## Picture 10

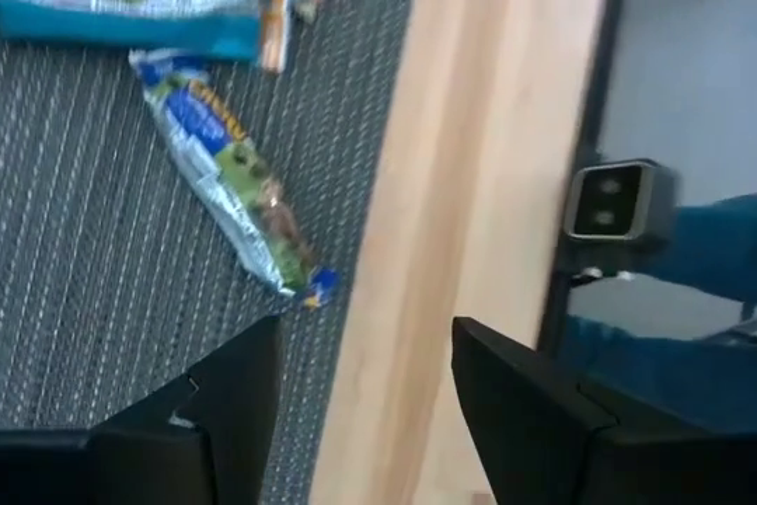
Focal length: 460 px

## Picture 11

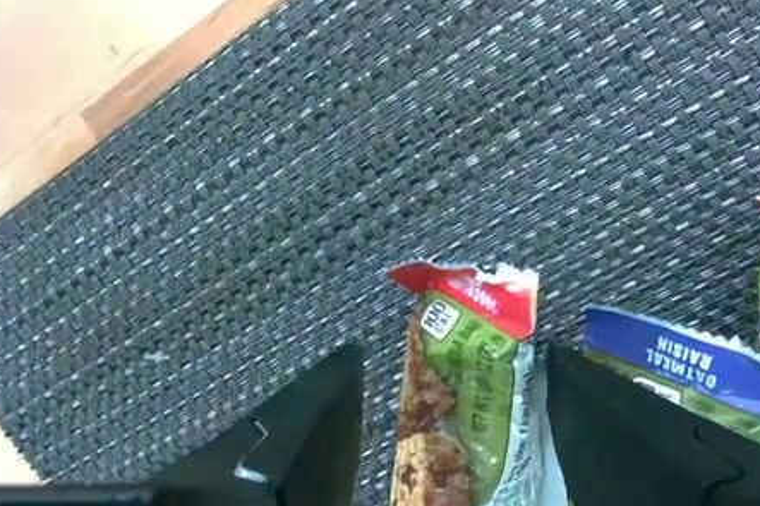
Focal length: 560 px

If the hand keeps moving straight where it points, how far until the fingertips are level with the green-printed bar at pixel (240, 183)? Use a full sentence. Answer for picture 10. The remaining forward travel before the fingers are even with the green-printed bar at pixel (240, 183) is 0.10 m.
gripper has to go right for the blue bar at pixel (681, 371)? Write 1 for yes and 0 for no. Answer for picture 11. 1
